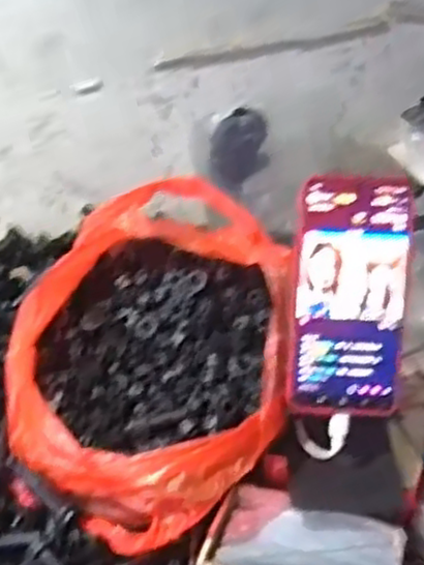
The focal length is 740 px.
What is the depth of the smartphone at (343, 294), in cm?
51.3
